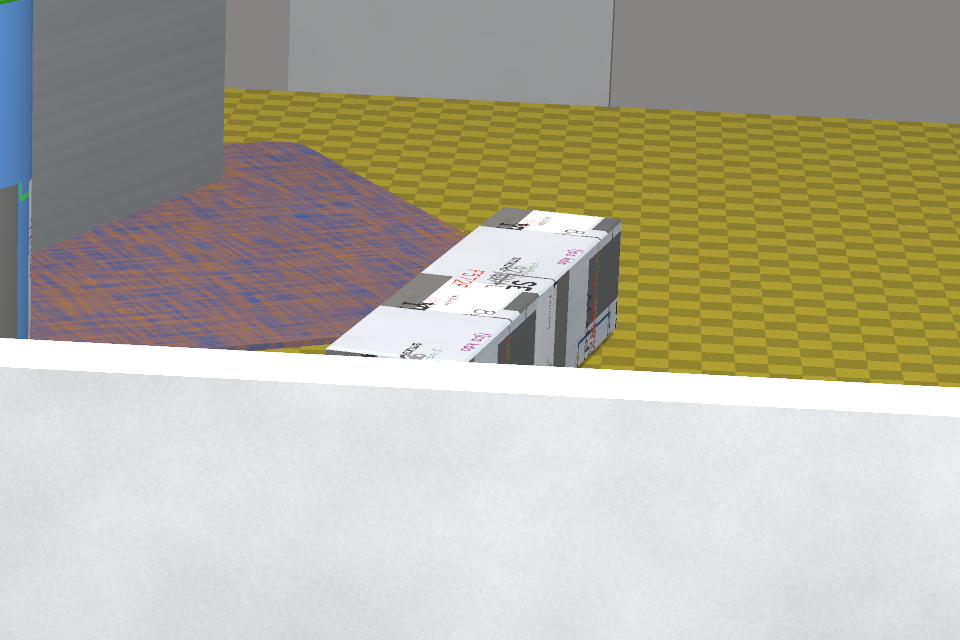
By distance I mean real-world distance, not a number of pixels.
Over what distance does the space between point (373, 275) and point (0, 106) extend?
203 mm

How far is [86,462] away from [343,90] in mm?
3071

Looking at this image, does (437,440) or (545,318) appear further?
(545,318)

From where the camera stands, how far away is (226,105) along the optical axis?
1519mm

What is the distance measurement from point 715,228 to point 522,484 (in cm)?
66.2

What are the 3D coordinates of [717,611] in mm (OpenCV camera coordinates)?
(46, 56, 691)

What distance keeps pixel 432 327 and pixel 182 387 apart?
35.7cm

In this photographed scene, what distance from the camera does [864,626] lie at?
2.264 ft

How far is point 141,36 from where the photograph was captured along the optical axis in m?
1.304

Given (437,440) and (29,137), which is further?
(29,137)

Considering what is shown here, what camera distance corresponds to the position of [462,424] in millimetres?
684

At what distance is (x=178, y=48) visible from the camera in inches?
52.39

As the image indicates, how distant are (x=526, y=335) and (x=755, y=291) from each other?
200mm

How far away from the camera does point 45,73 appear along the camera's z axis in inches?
49.11

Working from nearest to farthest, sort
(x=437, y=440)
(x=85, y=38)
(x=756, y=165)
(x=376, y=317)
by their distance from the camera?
(x=437, y=440) → (x=376, y=317) → (x=85, y=38) → (x=756, y=165)

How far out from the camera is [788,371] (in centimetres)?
115.5

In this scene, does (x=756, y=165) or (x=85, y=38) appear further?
(x=756, y=165)

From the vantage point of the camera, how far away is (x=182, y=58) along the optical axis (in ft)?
4.378

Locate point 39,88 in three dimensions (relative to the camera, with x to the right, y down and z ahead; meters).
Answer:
(-0.152, -0.080, 1.245)

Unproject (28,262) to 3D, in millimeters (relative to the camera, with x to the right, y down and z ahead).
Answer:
(-139, -18, 1108)

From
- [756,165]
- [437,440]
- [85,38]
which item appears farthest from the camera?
[756,165]

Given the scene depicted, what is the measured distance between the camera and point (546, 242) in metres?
1.143

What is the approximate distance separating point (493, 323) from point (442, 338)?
0.023 m
